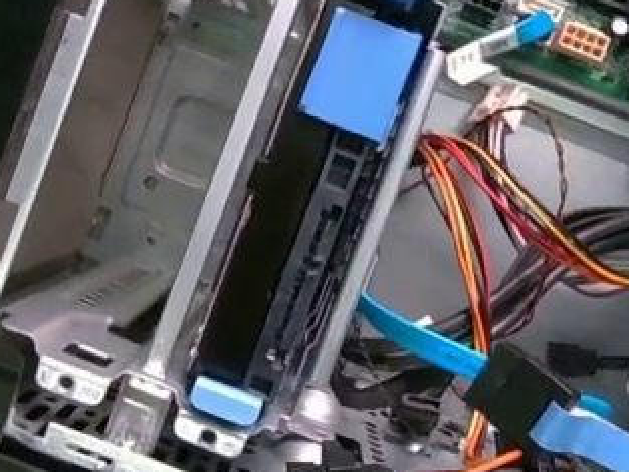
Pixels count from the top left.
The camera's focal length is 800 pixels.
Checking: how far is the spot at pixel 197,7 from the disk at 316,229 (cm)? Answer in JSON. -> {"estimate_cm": 17.7}
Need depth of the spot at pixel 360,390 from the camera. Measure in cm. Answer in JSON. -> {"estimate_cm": 29.3}
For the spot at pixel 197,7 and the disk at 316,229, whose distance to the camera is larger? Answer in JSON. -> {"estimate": "spot at pixel 197,7"}
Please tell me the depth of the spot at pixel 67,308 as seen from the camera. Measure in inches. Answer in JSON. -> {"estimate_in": 8.8}
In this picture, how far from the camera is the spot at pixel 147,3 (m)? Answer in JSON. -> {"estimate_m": 0.299}
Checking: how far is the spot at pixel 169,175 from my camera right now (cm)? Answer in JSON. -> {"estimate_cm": 34.5}
